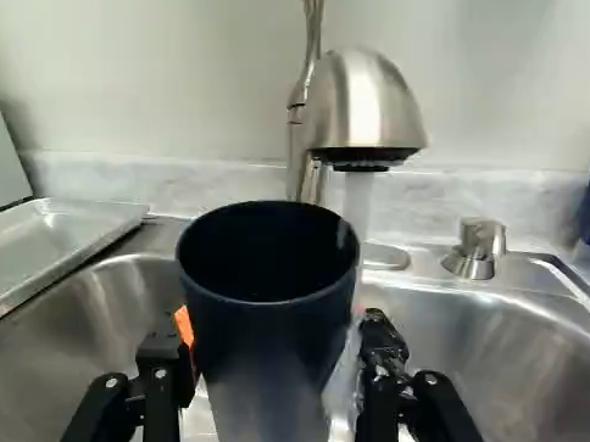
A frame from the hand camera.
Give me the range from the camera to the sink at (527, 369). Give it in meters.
0.28 meters.
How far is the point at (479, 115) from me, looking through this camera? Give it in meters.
0.39 meters.
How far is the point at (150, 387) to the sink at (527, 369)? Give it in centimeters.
33 centimeters.
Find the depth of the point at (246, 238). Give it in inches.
6 inches.
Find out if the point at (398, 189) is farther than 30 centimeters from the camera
Yep.
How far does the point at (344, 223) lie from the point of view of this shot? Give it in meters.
0.14 meters.
